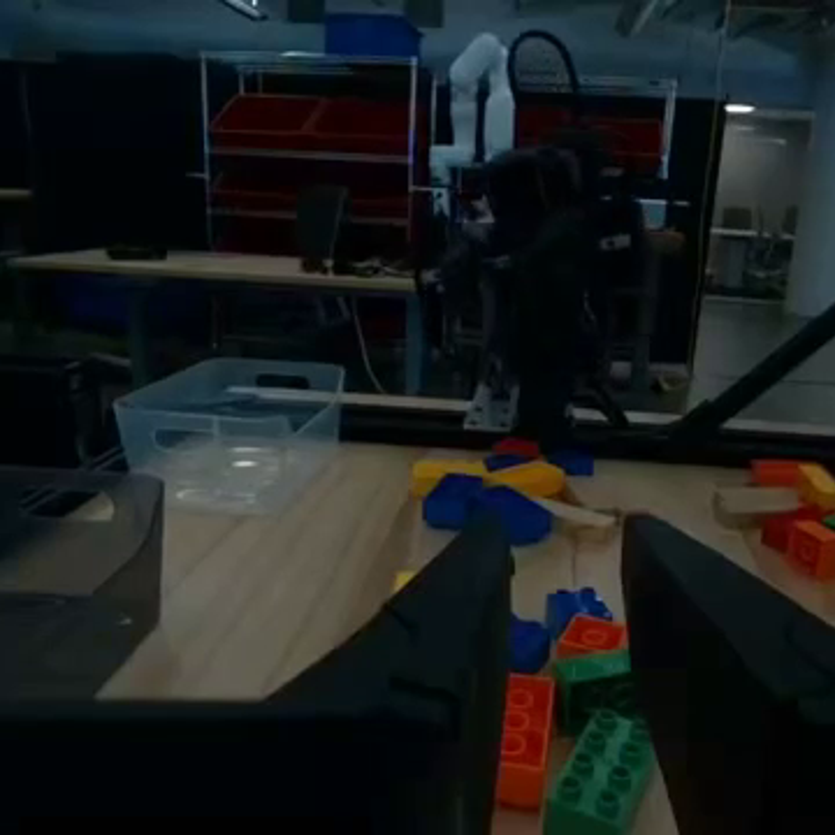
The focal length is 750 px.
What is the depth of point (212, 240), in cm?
320.4
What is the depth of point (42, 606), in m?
0.456
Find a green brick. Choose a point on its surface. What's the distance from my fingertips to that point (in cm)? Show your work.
Where the fingertips would meet: pixel (576, 556), depth ~ 11.0 cm
Green brick: pixel (597, 792), depth ~ 30.8 cm
Ahead = object depth - fingertip depth = 30.8 - 11.0 = 19.8 cm
Right of the fingertips ~ 2.7 cm
Down from the fingertips ~ 13.2 cm
Total distance = sqrt(ahead**2 + right**2 + down**2) = sqrt(19.8**2 + 2.7**2 + 13.2**2) = 23.9 cm
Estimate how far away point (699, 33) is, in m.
3.697
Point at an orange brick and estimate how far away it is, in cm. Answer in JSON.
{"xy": [529, 687], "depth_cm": 36.7}
